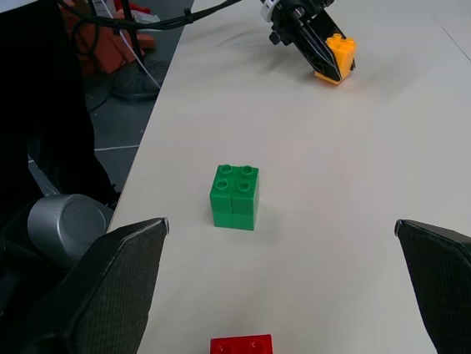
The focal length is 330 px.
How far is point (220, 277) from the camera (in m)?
0.21
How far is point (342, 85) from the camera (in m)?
0.36
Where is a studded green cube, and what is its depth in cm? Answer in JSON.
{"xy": [234, 195], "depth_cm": 21.1}
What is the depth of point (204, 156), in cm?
29.2
